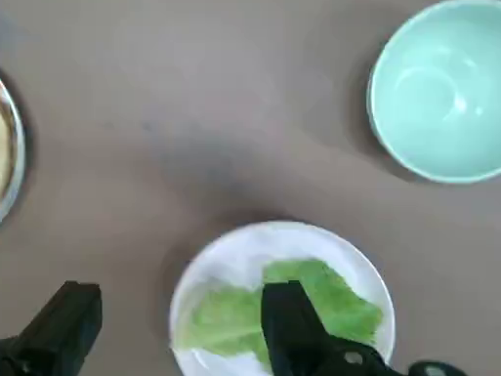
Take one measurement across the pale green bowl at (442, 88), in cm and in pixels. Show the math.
Actual span ≈ 12.1 cm
Opposite edges: (442, 2), (442, 181)
Span in pixels = 181 − 2 = 179 px
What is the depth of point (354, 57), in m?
0.305
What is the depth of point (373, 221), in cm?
31.9
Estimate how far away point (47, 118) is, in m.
0.329
